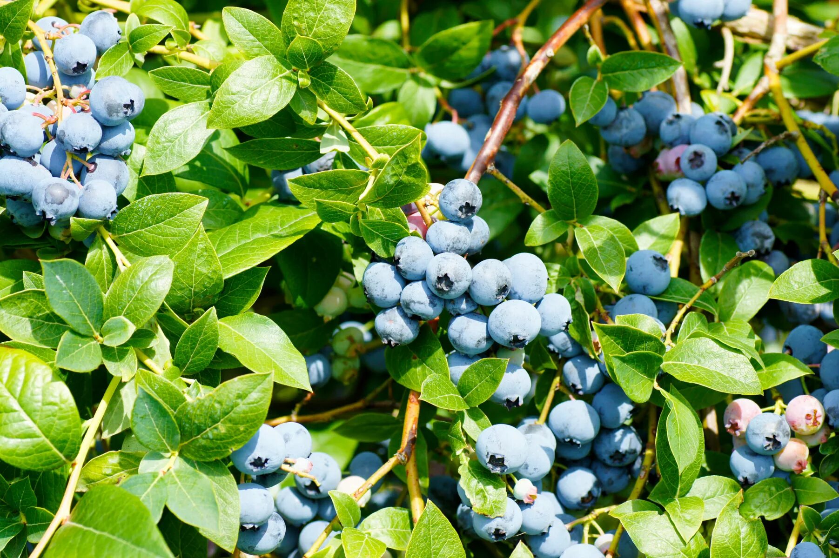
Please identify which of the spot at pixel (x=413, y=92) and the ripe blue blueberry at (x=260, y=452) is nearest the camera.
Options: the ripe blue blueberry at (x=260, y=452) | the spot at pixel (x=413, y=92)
the ripe blue blueberry at (x=260, y=452)
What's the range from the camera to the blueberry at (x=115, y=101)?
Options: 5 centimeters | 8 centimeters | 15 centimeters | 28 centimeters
28 centimeters
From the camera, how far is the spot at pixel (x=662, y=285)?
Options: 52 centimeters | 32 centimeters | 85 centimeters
32 centimeters
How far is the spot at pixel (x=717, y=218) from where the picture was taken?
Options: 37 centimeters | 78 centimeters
37 centimeters
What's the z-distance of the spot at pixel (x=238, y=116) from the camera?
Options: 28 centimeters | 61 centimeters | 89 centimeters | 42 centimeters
28 centimeters
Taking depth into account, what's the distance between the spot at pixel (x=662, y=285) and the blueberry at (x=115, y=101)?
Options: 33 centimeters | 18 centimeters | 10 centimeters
18 centimeters
